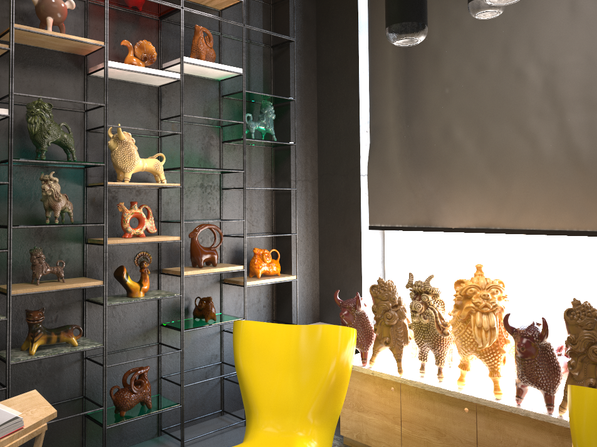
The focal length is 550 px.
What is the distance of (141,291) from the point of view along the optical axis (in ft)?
10.9

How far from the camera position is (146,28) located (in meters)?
3.53

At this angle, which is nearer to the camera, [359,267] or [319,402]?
[319,402]

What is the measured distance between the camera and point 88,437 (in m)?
3.35

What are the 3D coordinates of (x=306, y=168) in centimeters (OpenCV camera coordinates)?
(6, -44, 433)

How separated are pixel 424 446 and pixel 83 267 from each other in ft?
7.12

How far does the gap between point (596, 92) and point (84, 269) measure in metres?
3.04

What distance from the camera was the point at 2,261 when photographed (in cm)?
298

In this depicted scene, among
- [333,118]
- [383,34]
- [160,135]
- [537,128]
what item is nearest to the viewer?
[537,128]

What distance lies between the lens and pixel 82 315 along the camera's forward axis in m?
3.30

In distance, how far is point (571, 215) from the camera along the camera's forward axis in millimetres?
3062

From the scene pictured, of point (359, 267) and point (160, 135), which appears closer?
point (160, 135)

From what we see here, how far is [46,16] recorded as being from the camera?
290cm

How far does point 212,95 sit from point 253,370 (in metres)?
2.01

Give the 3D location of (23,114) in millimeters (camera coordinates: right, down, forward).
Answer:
(-1525, -605, 3023)

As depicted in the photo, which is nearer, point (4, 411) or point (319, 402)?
point (4, 411)

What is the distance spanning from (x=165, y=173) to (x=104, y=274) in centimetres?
85

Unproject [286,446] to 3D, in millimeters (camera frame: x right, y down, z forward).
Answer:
(-55, 1014, 2610)

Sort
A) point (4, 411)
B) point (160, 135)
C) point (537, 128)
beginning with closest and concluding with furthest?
point (4, 411) < point (537, 128) < point (160, 135)

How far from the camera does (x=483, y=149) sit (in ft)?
11.1

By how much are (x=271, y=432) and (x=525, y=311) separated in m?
1.82

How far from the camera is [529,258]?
11.5 ft

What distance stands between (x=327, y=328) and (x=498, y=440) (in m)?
0.98
